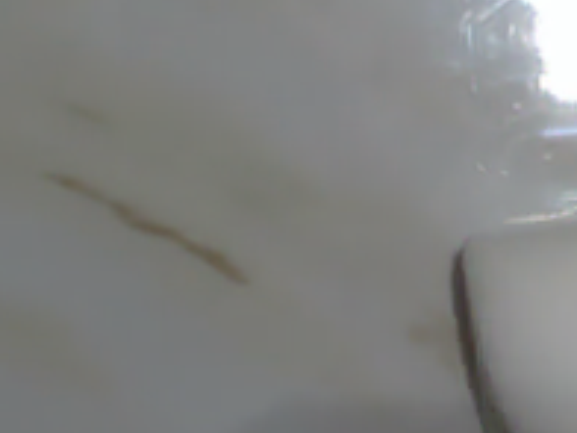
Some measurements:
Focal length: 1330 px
[request] what is distance of the point at column 69, row 204 to the camera
In metres, please.
[reply] around 0.236 meters
[request] How far away does the point at column 163, row 222 sit from the point where this was shot (metres)?
[reply] around 0.234 meters
[request] Tell me the distance from the viewpoint to the point at column 78, row 219. In metres, please.
[reply] around 0.236 meters
